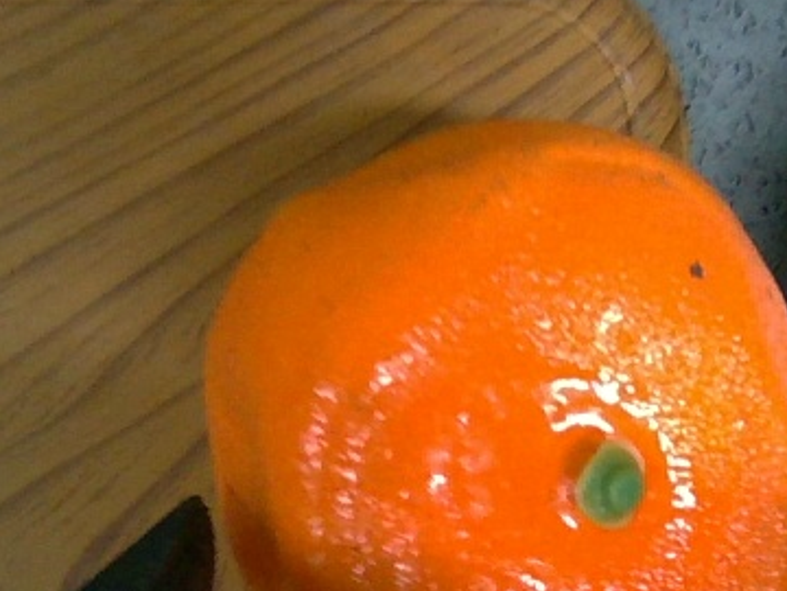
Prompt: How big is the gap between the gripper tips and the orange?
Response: about 2.6 centimetres

